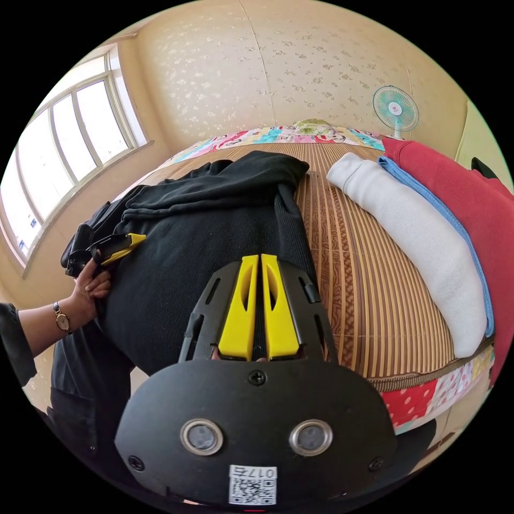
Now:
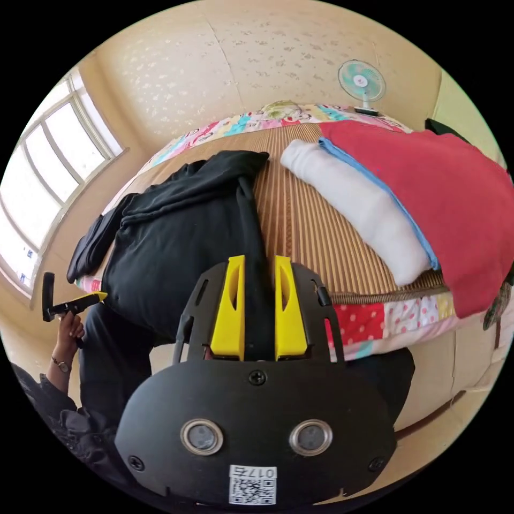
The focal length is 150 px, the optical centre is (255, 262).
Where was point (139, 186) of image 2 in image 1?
[154, 180]
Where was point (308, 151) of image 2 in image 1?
[369, 169]
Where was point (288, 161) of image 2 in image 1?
[340, 178]
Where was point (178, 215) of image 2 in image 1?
[188, 219]
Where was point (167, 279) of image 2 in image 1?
[157, 309]
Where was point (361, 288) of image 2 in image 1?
[424, 363]
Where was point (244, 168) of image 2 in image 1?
[286, 174]
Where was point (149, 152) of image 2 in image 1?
[173, 149]
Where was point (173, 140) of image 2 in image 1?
[199, 142]
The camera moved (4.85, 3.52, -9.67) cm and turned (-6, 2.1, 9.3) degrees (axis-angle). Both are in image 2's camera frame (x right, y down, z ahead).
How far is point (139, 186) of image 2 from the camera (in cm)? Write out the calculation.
In image 1: (154, 180)
Lens distortion: too large to triangulate
Depth ≈ 77.1 cm
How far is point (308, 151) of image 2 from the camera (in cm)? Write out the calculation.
In image 1: (369, 169)
Lens distortion: too large to triangulate
Depth ≈ 27.1 cm
